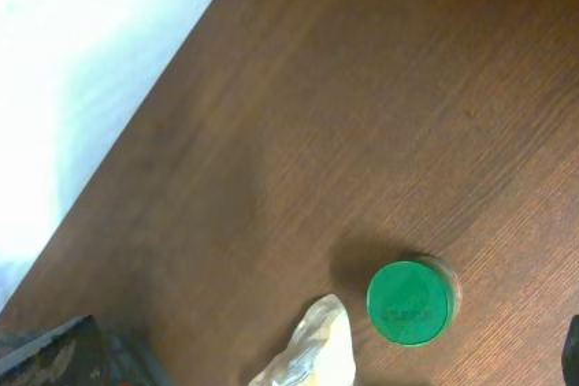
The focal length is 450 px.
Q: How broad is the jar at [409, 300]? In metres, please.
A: about 0.069 m
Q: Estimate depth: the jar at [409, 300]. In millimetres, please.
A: about 344 mm
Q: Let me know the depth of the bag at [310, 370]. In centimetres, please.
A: about 39.0 cm
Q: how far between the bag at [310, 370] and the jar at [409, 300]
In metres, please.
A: about 0.119 m
